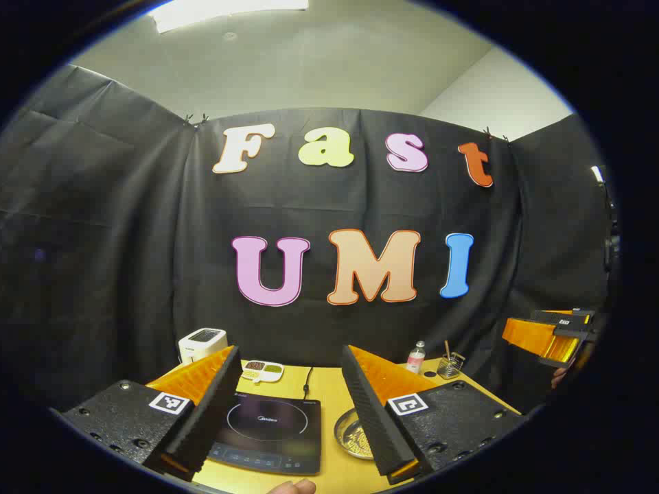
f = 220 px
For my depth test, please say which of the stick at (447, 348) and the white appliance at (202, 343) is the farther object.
stick
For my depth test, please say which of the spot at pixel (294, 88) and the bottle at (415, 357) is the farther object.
spot at pixel (294, 88)
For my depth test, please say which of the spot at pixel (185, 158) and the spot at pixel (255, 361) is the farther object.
spot at pixel (185, 158)
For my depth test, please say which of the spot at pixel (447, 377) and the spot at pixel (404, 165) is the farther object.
spot at pixel (404, 165)
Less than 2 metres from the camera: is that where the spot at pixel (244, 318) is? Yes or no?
Yes
